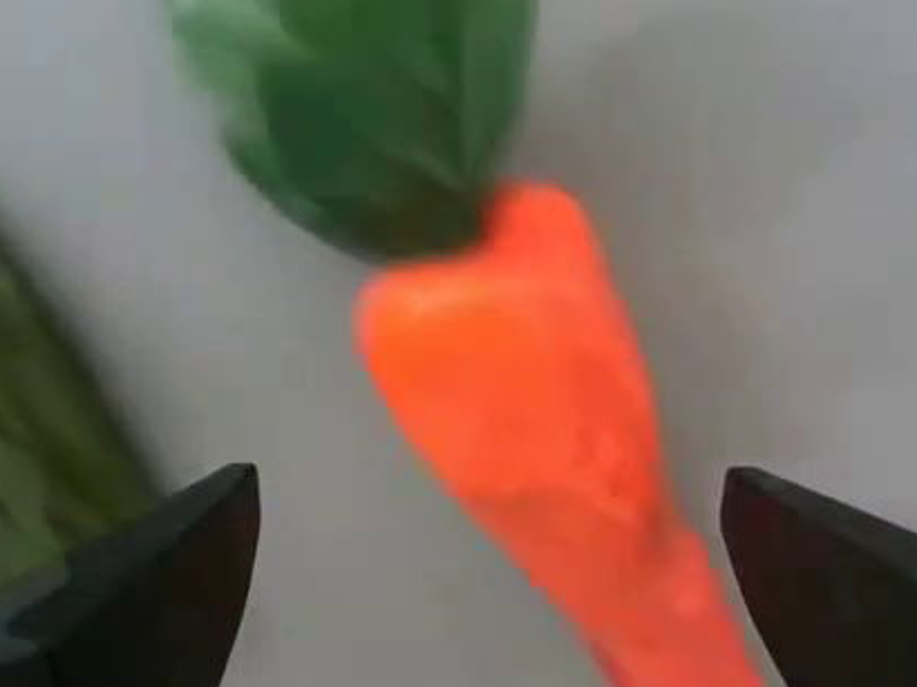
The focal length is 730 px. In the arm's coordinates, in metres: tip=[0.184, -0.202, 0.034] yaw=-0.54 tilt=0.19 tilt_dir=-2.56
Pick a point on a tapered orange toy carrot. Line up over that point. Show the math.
Tapered orange toy carrot: at (569, 444)
Where the gripper would land: (496, 473)
Offset right in the image ≈ 0.011 m
Offset up in the image ≈ 0.004 m
Image right, in the arm's axes = (cos(yaw), sin(yaw)) = (cos(-0.54), sin(-0.54)) = (0.858, -0.514)
Image up, in the arm's axes = (-sin(yaw), cos(yaw)) = (0.514, 0.858)
Move = offset right × image right + offset up × image up = 0.011 × (0.858, -0.514) + 0.004 × (0.514, 0.858) = (0.011, -0.002) m
Goal = tip + move = (0.184, -0.202) + (0.011, -0.002) = (0.195, -0.204) m
Distance to move = √(0.011² + (-0.002)²) = 0.011 m
Already lined up (within 0.02 m)? 0.011 < 0.02, so yes
